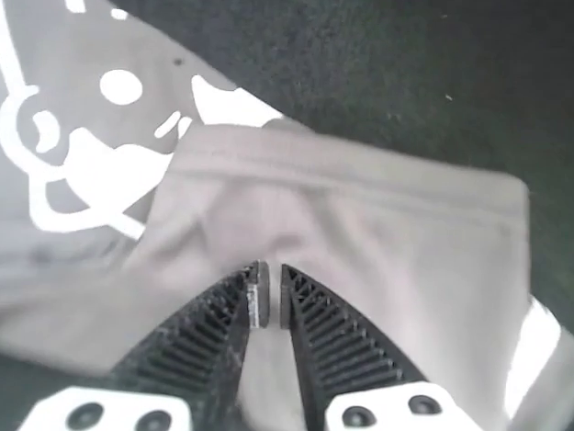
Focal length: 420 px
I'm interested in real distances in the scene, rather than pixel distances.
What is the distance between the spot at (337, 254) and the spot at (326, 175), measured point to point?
2.9 cm.
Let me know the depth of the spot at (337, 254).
15.6 cm.
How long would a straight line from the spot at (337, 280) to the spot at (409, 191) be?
4.3 cm.
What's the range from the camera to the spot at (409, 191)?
15.9 cm.
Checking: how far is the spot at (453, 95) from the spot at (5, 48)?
17.8 cm.
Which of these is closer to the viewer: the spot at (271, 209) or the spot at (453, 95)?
The spot at (271, 209).
